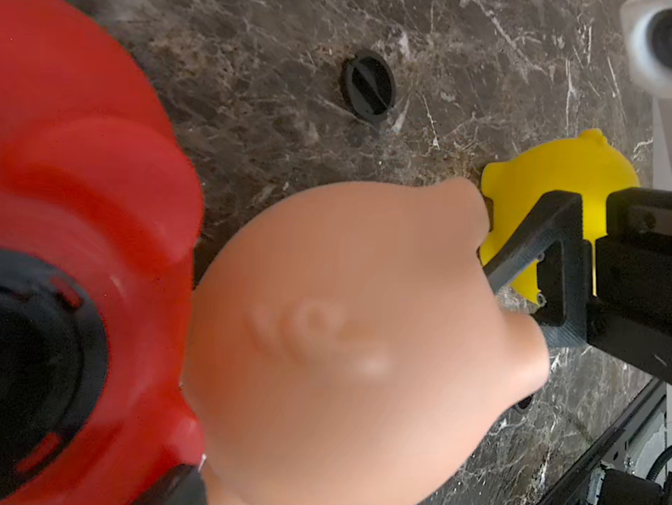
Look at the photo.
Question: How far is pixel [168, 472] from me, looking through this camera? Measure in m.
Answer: Around 0.100 metres.

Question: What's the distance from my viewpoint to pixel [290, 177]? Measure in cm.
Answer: Around 23.1 centimetres.

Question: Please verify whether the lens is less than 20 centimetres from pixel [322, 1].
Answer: No.

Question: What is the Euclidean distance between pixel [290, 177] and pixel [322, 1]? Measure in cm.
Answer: Around 8.6 centimetres.

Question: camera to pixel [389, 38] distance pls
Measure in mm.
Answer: Around 265 millimetres.

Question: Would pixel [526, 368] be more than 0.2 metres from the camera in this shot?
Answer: No.

